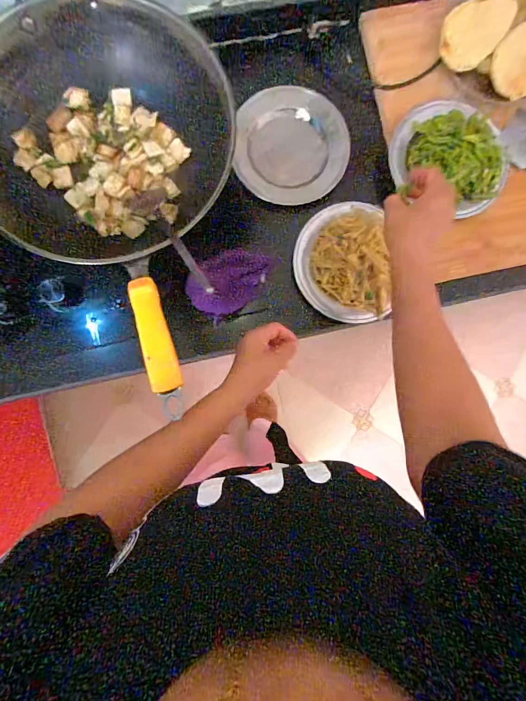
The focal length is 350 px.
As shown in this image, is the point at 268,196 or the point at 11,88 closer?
the point at 11,88

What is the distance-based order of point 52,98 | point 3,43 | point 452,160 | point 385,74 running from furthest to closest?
point 385,74
point 452,160
point 52,98
point 3,43

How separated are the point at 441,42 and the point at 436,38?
0.012 m

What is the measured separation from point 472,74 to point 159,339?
74.8 cm

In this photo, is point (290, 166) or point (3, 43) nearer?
point (3, 43)

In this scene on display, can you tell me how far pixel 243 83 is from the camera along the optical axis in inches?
24.12

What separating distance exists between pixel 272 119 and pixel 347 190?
18.4 centimetres

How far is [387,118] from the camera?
65.5cm

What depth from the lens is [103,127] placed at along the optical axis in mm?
531

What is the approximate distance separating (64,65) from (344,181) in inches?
18.11

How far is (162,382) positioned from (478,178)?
638 mm

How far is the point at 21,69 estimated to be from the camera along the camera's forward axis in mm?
477

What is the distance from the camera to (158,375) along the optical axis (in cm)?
39.1

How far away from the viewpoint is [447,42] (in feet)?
2.115

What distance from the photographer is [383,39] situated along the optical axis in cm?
65.2

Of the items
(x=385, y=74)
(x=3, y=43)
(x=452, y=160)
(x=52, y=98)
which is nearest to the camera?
(x=3, y=43)

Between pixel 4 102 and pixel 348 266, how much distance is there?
54.5 cm

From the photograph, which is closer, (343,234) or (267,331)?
(267,331)

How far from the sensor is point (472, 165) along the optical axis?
60.9 cm

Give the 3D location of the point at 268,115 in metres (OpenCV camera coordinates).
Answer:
(0.010, -0.418, 0.629)

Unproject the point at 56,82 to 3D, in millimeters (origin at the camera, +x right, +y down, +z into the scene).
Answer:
(-297, -385, 507)

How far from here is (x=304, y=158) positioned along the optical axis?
640 mm

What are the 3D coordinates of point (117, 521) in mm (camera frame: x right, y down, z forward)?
(-146, 172, 355)
